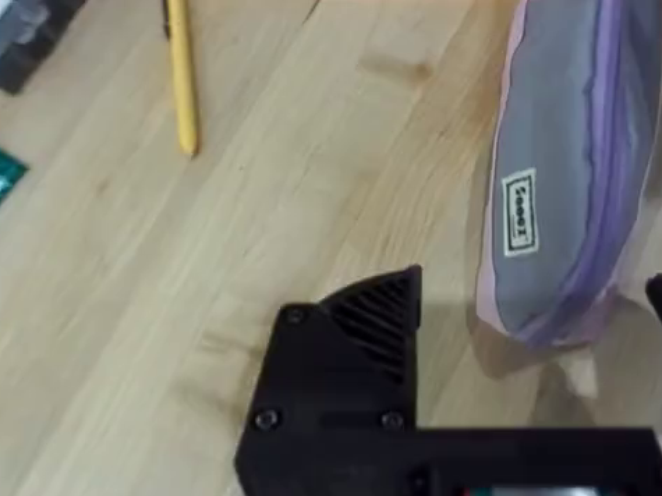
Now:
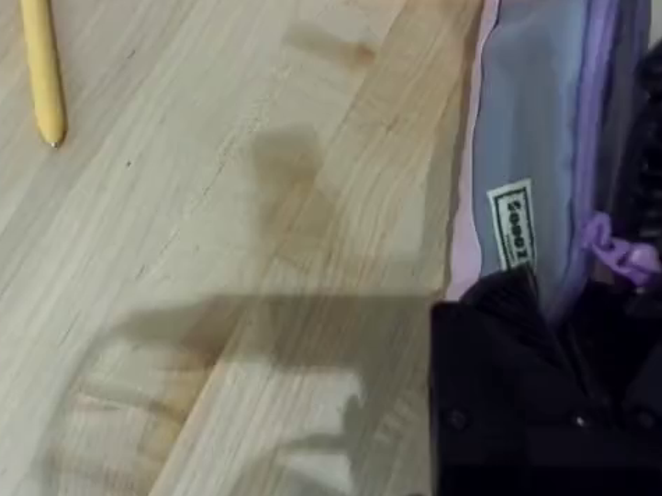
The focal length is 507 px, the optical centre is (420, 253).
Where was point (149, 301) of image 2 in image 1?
[252, 272]
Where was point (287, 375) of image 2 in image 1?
hidden
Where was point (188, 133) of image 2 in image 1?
[284, 143]
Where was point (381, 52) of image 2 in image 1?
[437, 69]
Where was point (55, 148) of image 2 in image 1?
[191, 158]
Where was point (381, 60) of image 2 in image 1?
[437, 76]
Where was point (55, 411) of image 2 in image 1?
[187, 348]
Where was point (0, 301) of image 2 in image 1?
[154, 268]
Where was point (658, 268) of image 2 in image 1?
moved
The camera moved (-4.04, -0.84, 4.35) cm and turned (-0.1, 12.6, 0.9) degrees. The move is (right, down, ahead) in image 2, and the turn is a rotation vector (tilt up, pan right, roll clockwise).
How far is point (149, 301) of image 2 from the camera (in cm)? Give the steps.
In image 1: (252, 272)
Lens distortion: small
Without the rotation = (252, 272) rotated by (0.1, -12.6, -0.9) degrees = (117, 277)
Parallax in x = 117 - 149 = -32 px
Pixels from centre = 117 - 420 = -303 px
Depth = (focal length * move right - pixels from centre * move ahead) / parallax = (507 * (-4.04) - (-303) * 4.35) / (-32) = (-2048.28 - (-1318.05)) / (-32) = -730.23 / (-32) = 22.8 cm
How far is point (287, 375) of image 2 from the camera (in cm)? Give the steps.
In image 1: hidden, so can't triangulate
Depth: about 22.7 cm
